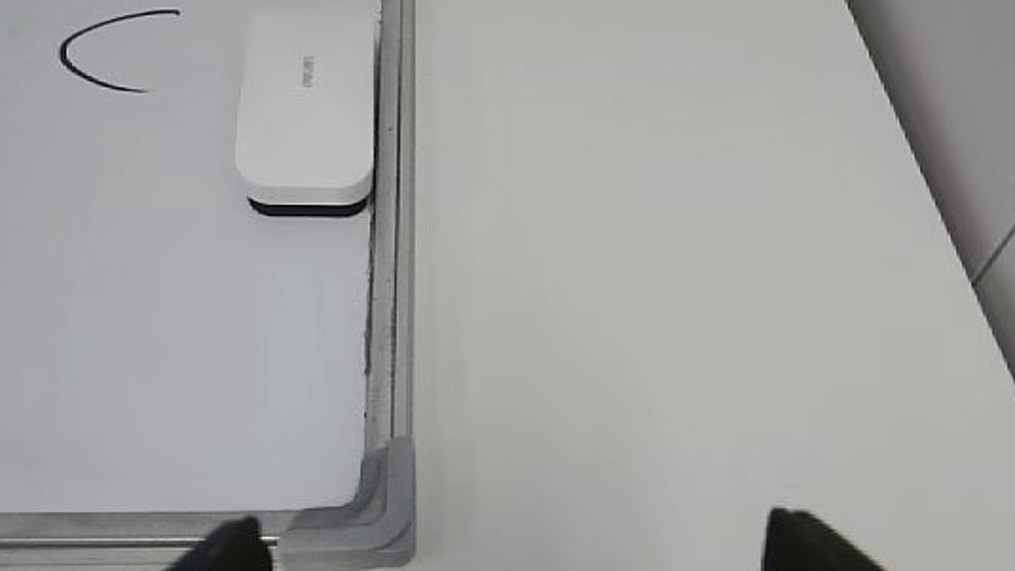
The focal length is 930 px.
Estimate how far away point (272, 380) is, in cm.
37.0
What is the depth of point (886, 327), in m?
0.425
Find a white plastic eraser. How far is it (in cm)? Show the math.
Location: (306, 114)
Endpoints: (239, 112), (374, 112)
Size in pixels = 374 - 239 = 135 px
Physical size ≈ 6.3 cm
Depth = focal length * physical size / size in pixels = 930 * 6.3 / 135 = 43.4 cm
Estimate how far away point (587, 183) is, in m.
0.465
